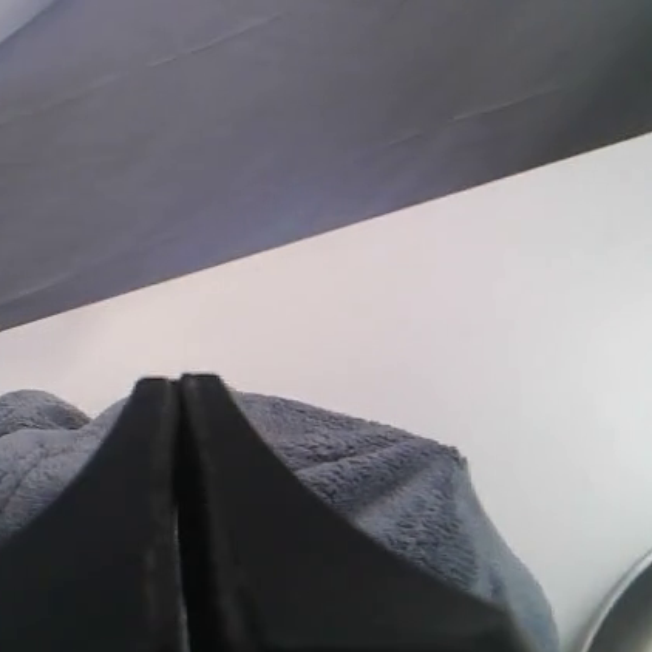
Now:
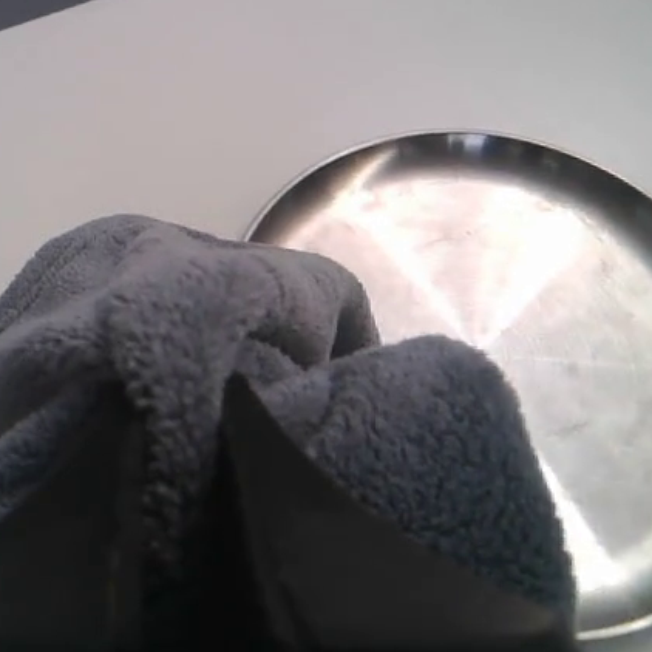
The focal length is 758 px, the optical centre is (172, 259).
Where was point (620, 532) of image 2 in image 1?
out of view
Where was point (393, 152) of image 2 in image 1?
out of view
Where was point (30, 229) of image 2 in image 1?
hidden
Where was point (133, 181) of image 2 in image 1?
hidden
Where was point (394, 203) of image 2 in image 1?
out of view
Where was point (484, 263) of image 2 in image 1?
out of view
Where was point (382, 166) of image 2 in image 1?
out of view
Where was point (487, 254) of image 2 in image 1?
out of view
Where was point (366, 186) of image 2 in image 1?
out of view
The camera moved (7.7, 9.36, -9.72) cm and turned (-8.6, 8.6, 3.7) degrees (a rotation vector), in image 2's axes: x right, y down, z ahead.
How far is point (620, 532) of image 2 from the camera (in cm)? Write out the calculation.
Same point in image 1: out of view, so can't triangulate
Depth by eye ≈ 34.3 cm
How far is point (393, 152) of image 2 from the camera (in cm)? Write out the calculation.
Same point in image 1: out of view, so can't triangulate
Depth by eye ≈ 45.0 cm
